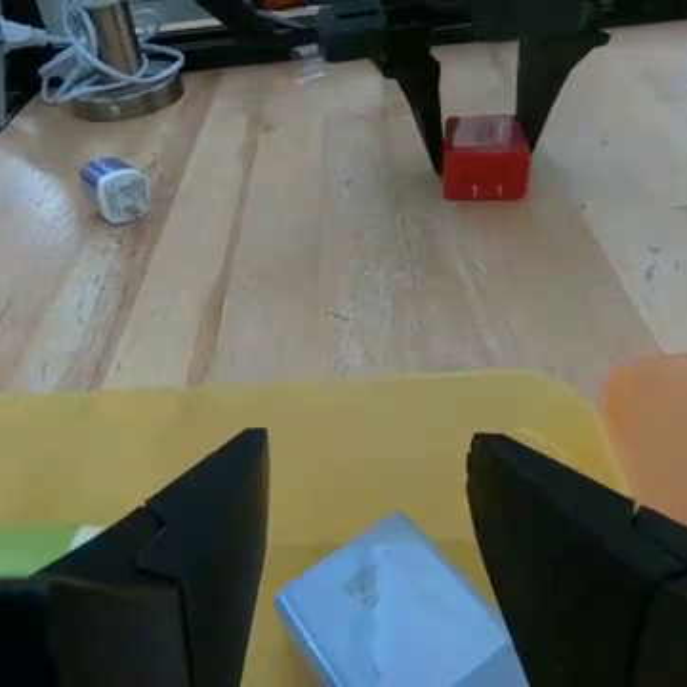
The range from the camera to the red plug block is 33.3 centimeters.
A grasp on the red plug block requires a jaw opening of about 4.5 centimeters.
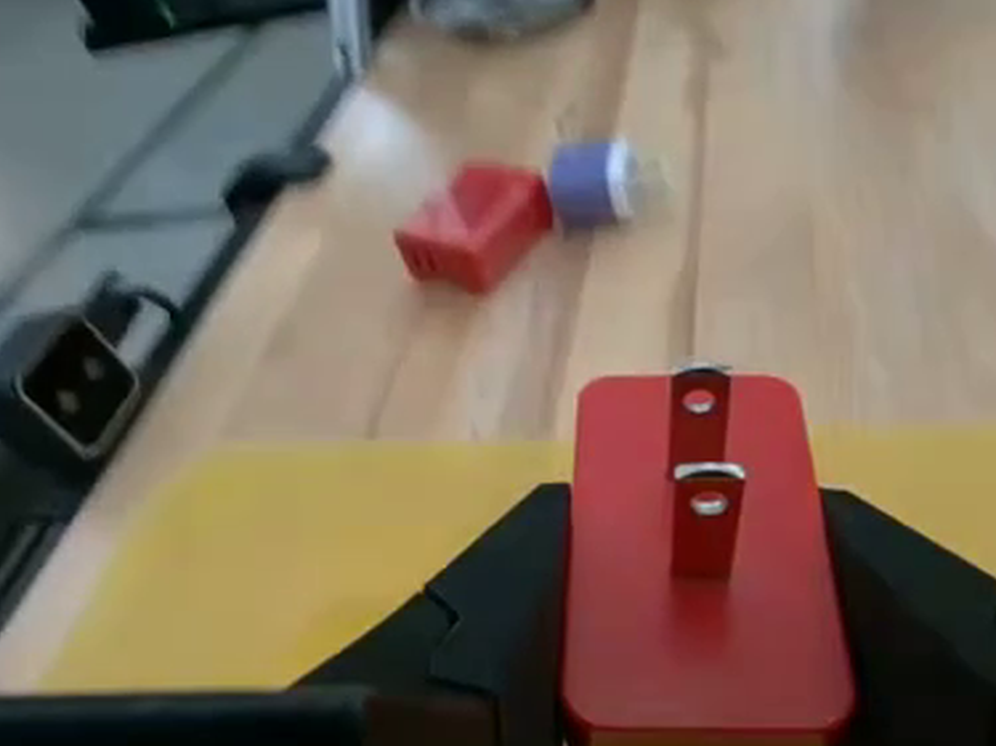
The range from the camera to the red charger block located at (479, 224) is 35.4 centimeters.
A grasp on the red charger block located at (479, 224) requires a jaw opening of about 4.5 centimeters.
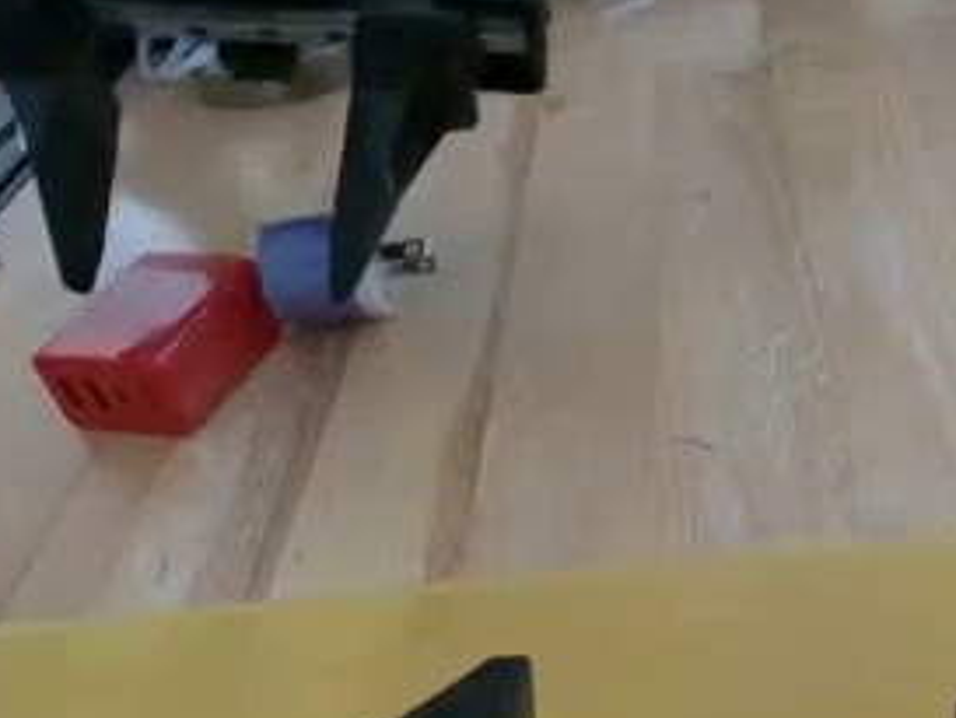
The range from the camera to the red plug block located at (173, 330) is 31.5 centimeters.
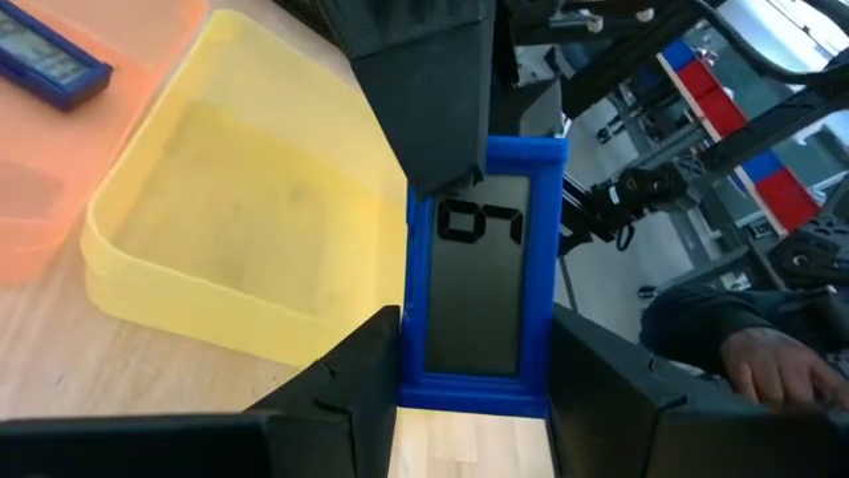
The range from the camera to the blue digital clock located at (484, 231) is 9.4 centimeters.
